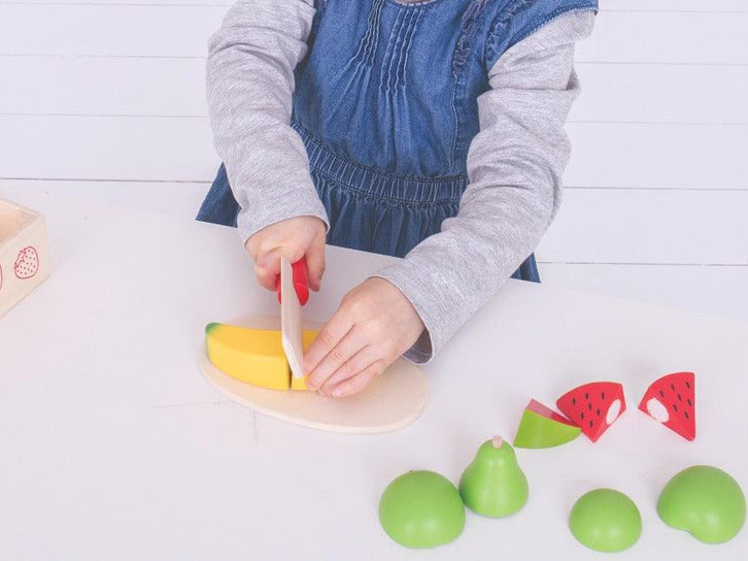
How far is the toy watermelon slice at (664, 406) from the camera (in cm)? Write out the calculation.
Endpoints: (687, 371), (687, 441)
Actual size ≈ 4.4 cm
Size in the image = 441 − 371 = 70 px
Focal length ≈ 1210 px
Distance from the camera = focal length × actual size ÷ size in the image = 1210 × 4.4 ÷ 70 = 76.1 cm
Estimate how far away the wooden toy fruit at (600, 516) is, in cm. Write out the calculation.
Endpoints: (568, 520), (641, 520)
Actual size ≈ 4.1 cm
Size in the image = 641 − 568 = 73 px
Distance from the camera = focal length × actual size ÷ size in the image = 1210 × 4.1 ÷ 73 = 68.0 cm
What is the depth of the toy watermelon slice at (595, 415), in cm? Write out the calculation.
Endpoints: (617, 382), (575, 425)
Actual size ≈ 3.8 cm
Size in the image = √((617 − 575)² + (425 − 382)²) = 60 px
Distance from the camera = focal length × actual size ÷ size in the image = 1210 × 3.8 ÷ 60 = 76.6 cm
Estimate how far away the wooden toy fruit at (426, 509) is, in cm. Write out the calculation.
Endpoints: (377, 509), (465, 509)
Actual size ≈ 4.9 cm
Size in the image = 465 − 377 = 88 px
Distance from the camera = focal length × actual size ÷ size in the image = 1210 × 4.9 ÷ 88 = 67.4 cm
